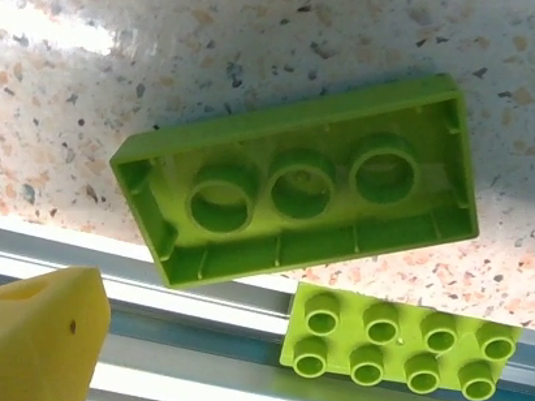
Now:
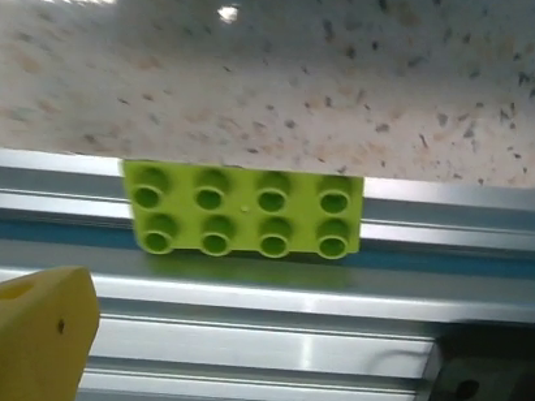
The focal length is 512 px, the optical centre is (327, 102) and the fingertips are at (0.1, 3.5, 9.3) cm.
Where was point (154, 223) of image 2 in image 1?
[306, 344]
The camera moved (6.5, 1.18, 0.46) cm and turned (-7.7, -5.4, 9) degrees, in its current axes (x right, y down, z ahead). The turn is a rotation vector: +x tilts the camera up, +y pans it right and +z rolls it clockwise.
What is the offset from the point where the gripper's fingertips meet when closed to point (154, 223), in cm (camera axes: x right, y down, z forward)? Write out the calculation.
Match in image 1: (306, 344)
Lens distortion: small
With the camera's turn undone = (306, 344) rotated by (7.7, 5.4, -9) degrees = (385, 262)
Shift in x = 385 - 154 = 231 px
Pixels from centre = 385 - 327 = 58 px
Depth = (focal length · move right - pixels from centre · move ahead) / shift = (512 · 6.5 - 58 · 0.46) / 231 = (3328 - 26.68) / 231 = 3301.32 / 231 = 14.3 cm
Right of the camera = (x - centre x) · depth / focal length = (154 - 327) · 14.3 / 512 = -4.8 cm
Down from the camera = (y - centre y) · depth / focal length = (223 - 102) · 14.3 / 512 = 3.4 cm
Offset = (right, down, depth) - fingertips = (-4.8, 3.4, 14.3) - (0.1, 3.5, 9.3) = (-4.9, -0.1, 5.0) cm
Is that point where the fingertips would close? no
